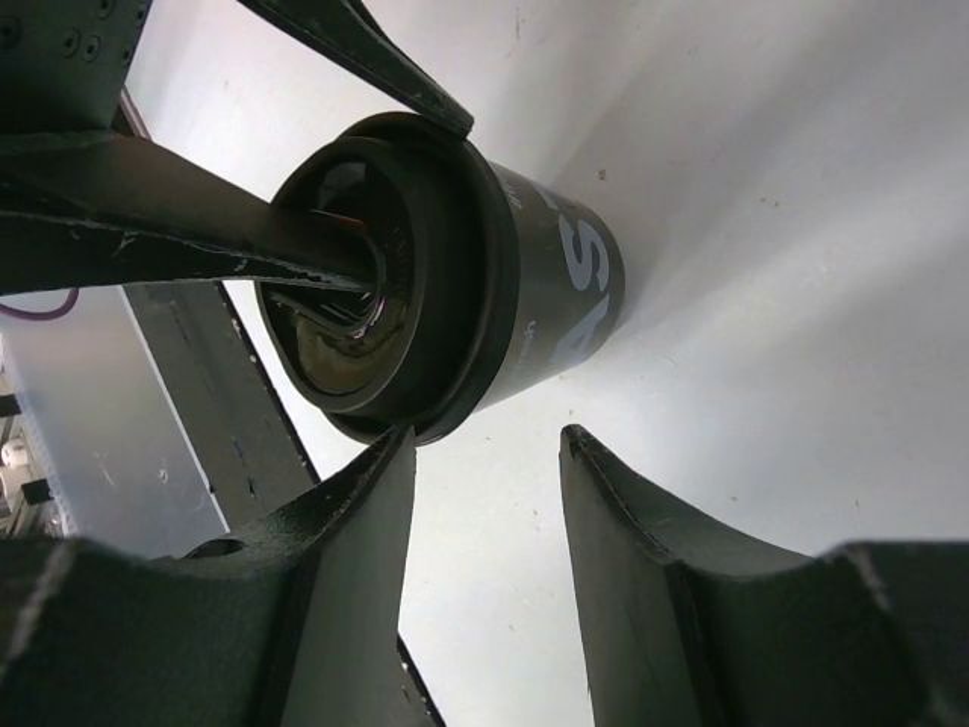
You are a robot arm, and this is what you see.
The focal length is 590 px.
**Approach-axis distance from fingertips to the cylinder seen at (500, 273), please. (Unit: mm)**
23 mm.

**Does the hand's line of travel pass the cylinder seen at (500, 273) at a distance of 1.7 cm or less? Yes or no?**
No.

